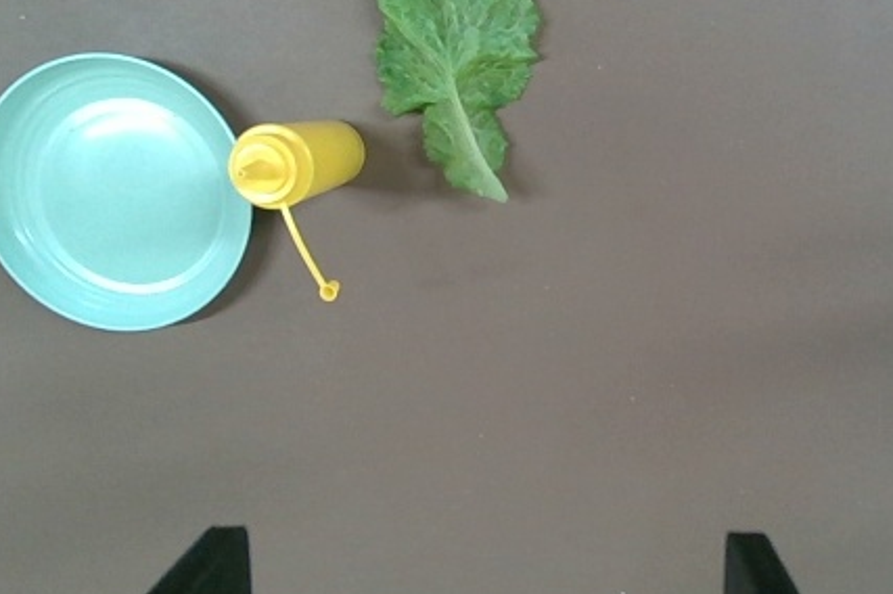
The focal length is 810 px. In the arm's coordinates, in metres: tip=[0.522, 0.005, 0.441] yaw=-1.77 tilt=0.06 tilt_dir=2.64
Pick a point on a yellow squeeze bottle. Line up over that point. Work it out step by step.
Yellow squeeze bottle: pixel (281, 164)
Where the gripper would land: (539, 233)
Error right in the picture ≈ -0.136 m
Error up in the picture ≈ 0.061 m
Picture right, in the arm's axes = (cos(yaw), sin(yaw)) = (cos(-1.77), sin(-1.77)) = (-0.198, -0.980)
Picture up, in the arm's axes = (-sin(yaw), cos(yaw)) = (0.980, -0.198)
Move = error right × picture right + error up × picture up = -0.136 × (-0.198, -0.980) + 0.061 × (0.980, -0.198) = (0.087, 0.121) m
Target = tip + move = (0.522, 0.005) + (0.087, 0.121) = (0.609, 0.126) m
Distance to move = √(0.087² + 0.121²) = 0.149 m
Lined up already (within 0.02 m)? 0.149 ≥ 0.02, so no
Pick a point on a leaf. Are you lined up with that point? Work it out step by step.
Leaf: pixel (456, 55)
Where the gripper would land: (539, 233)
Error right in the picture ≈ -0.054 m
Error up in the picture ≈ 0.127 m
Picture right, in the arm's axes = (cos(yaw), sin(yaw)) = (cos(-1.77), sin(-1.77)) = (-0.198, -0.980)
Picture up, in the arm's axes = (-sin(yaw), cos(yaw)) = (0.980, -0.198)
Move = error right × picture right + error up × picture up = -0.054 × (-0.198, -0.980) + 0.127 × (0.980, -0.198) = (0.135, 0.028) m
Target = tip + move = (0.522, 0.005) + (0.135, 0.028) = (0.657, 0.033) m
Distance to move = √(0.135² + 0.028²) = 0.138 m
Lined up (within 0.02 m)? 0.138 ≥ 0.02, so no
